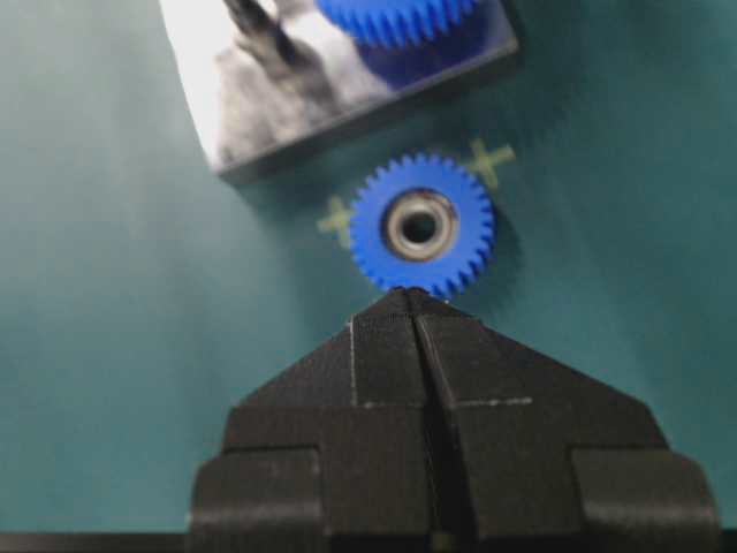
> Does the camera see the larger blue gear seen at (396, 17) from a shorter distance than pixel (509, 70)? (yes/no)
yes
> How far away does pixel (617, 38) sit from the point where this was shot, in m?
approximately 0.327 m
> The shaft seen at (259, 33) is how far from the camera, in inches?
approximately 12.3 in
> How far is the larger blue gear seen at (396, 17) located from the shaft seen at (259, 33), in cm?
approximately 6.3 cm
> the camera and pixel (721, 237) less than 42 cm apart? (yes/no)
yes
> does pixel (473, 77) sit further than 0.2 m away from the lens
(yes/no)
yes
